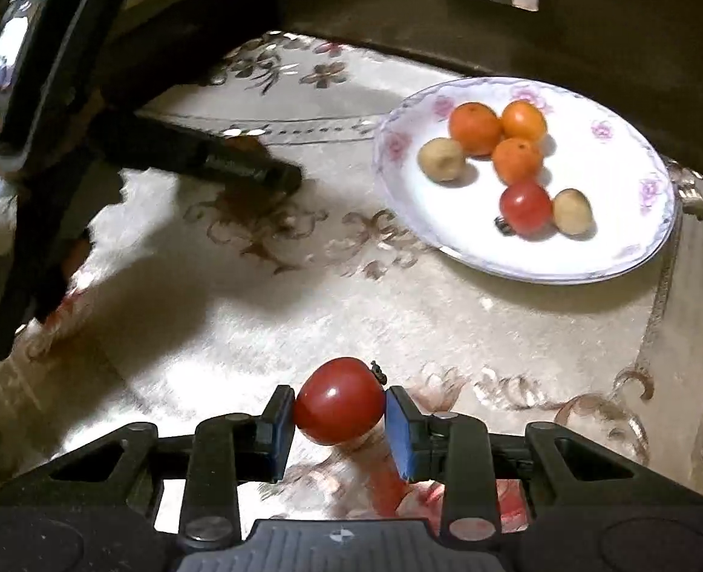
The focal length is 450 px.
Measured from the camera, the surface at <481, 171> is 26.4 centimetres away.
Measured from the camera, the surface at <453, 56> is 32.8 centimetres away.
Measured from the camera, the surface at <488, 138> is 25.6 centimetres away.
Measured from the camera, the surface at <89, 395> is 20.1 centimetres away.
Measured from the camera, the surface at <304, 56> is 37.7 centimetres away.
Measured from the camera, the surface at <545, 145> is 27.1 centimetres away.
